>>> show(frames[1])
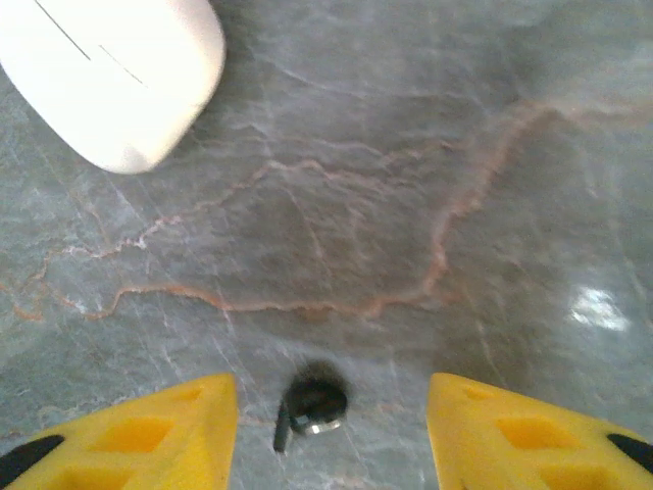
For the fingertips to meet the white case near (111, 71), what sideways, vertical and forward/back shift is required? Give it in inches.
left by 1.7in, up by 2.7in, forward by 0.5in
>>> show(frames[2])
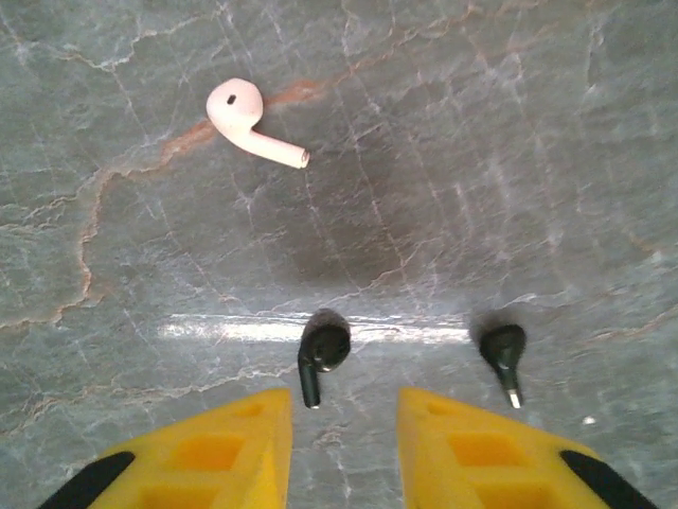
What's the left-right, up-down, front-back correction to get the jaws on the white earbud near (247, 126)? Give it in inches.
left by 1.1in, up by 2.1in, forward by 2.2in
